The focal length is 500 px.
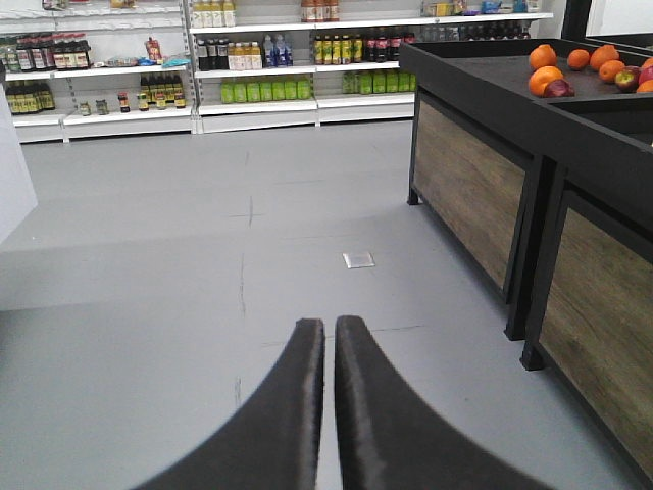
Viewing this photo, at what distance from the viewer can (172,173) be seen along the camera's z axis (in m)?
3.09

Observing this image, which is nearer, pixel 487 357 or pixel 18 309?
pixel 487 357

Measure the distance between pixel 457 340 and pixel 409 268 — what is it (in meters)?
0.46

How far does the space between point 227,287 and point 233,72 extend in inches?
92.56

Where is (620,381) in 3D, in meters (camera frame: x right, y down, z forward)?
(0.609, 0.314, 1.046)

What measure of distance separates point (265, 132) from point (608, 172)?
311.8cm

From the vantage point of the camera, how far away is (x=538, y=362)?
4.681 feet

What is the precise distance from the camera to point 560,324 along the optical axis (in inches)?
49.30

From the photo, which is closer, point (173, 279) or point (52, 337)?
point (52, 337)

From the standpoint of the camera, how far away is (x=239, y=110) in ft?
12.67

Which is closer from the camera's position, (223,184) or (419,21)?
(223,184)

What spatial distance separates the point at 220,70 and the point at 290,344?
397.8 centimetres

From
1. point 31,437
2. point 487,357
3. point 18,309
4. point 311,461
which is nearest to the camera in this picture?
point 311,461

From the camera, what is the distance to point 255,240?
2.26 m

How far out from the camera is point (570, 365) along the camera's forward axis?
1.22 metres

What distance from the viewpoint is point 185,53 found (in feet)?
13.19

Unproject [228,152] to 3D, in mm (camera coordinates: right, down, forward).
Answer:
(-652, -516, 3427)

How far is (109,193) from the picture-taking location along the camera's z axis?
2.83m

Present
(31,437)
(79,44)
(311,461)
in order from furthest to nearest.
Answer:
1. (79,44)
2. (31,437)
3. (311,461)

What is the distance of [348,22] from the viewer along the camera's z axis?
377.0 centimetres

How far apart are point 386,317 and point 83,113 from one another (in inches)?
123.42

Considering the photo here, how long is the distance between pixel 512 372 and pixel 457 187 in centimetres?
72.8

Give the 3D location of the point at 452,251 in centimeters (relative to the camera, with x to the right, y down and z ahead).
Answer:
(53.1, 9.5, 209.9)
